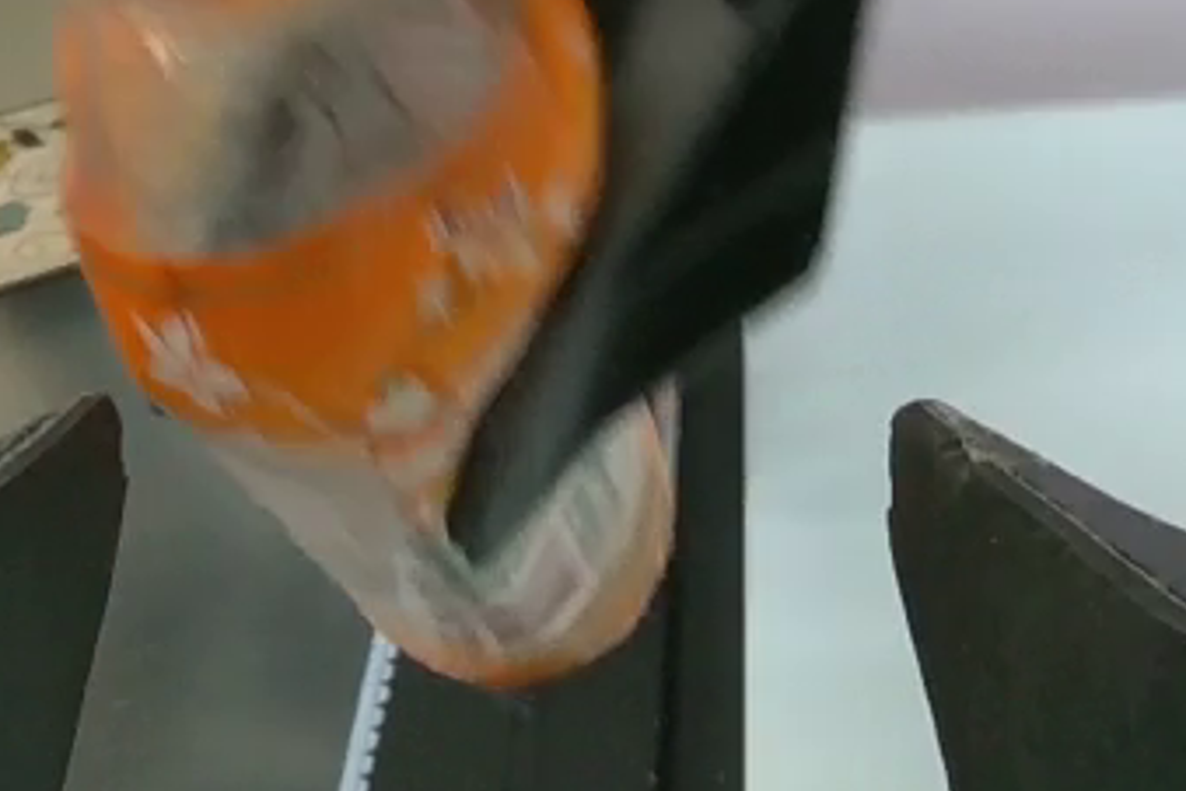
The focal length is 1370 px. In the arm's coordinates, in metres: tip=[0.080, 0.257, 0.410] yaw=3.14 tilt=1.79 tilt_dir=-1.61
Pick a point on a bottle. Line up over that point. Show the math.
Bottle: pixel (334, 68)
Going straight down, the gripper lands at: (504, 415)
Gap right in the picture ≈ -0.009 m
Gap up in the picture ≈ 0.004 m
Picture right, in the arm's axes = (cos(yaw), sin(yaw)) = (cos(3.14), sin(3.14)) = (-1.000, 0.002)
Picture up, in the arm's axes = (-sin(yaw), cos(yaw)) = (-0.002, -1.000)
Move = gap right × picture right + gap up × picture up = -0.009 × (-1.000, 0.002) + 0.004 × (-0.002, -1.000) = (0.009, -0.004) m
Goal = tip + move = (0.080, 0.257) + (0.009, -0.004) = (0.089, 0.253) m
Distance to move = √(0.009² + (-0.004)²) = 0.010 m
Lined up already (within 0.02 m)? 0.010 < 0.02, so yes
